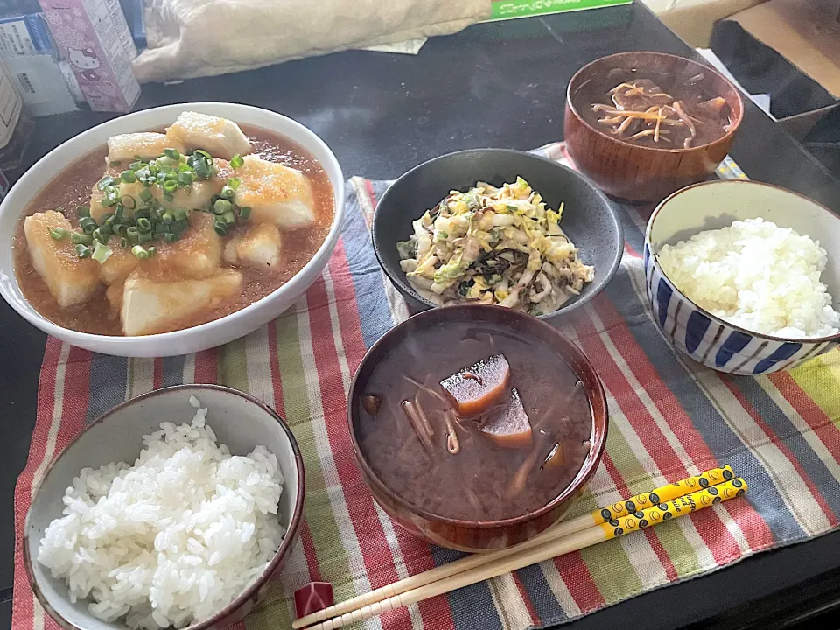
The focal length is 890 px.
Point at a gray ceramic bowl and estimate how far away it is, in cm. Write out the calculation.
Pixel: (497, 171)
Edges: (380, 201), (618, 220)
Span in pixels = √((618 − 380)² + (220 − 201)²) = 239 px
Physical span ≈ 15.0 cm
Depth = focal length × physical span ÷ span in pixels = 890 × 15.0 ÷ 239 = 55.9 cm
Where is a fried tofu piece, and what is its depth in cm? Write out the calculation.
Pixel: (171, 300)
Edges: (120, 314), (241, 283)
Span in pixels = √((241 − 120)² + (314 − 283)²) = 125 px
Physical span ≈ 6.5 cm
Depth = focal length × physical span ÷ span in pixels = 890 × 6.5 ÷ 125 = 46.3 cm
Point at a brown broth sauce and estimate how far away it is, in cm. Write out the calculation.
Pixel: (251, 277)
Edges: (15, 267), (332, 209)
Span in pixels = √((332 − 15)² + (267 − 209)²) = 322 px
Physical span ≈ 18.3 cm
Depth = focal length × physical span ÷ span in pixels = 890 × 18.3 ÷ 322 = 50.6 cm
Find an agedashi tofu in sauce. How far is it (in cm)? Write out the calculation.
Pixel: (172, 227)
Edges: (17, 272), (327, 183)
Span in pixels = √((327 − 17)² + (272 − 183)²) = 323 px
Physical span ≈ 17.7 cm
Depth = focal length × physical span ÷ span in pixels = 890 × 17.7 ÷ 323 = 48.8 cm
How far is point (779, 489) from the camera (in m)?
0.442
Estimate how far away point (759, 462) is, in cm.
45.3
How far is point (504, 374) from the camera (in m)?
0.428
